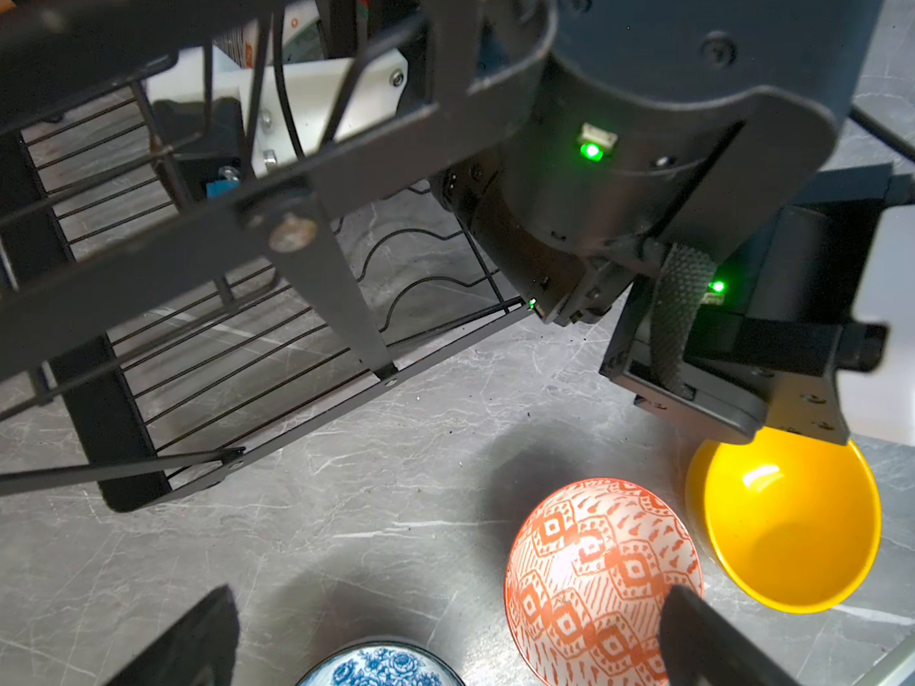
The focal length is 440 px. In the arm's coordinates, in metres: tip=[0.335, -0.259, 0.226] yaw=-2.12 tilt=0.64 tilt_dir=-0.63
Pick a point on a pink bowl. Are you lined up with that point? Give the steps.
Pink bowl: pixel (604, 553)
Spot straight below the gripper: (428, 496)
Gap right in the picture ≈ 0.119 m
Gap up in the picture ≈ -0.035 m
Picture right, in the arm's axes = (cos(yaw), sin(yaw)) = (cos(-2.12), sin(-2.12)) = (-0.522, -0.853)
Picture up, in the arm's axes = (-sin(yaw), cos(yaw)) = (0.853, -0.522)
Move = gap right * picture right + gap up * picture up = 0.119 * (-0.522, -0.853) + (-0.035) * (0.853, -0.522) = (-0.092, -0.083) m
New position = tip + move = (0.335, -0.259) + (-0.092, -0.083) = (0.243, -0.342) m
Distance to move = sqrt((-0.092)^2 + (-0.083)^2) = 0.124 m
Lined up (within 0.02 m)? 0.124 >= 0.02, so no
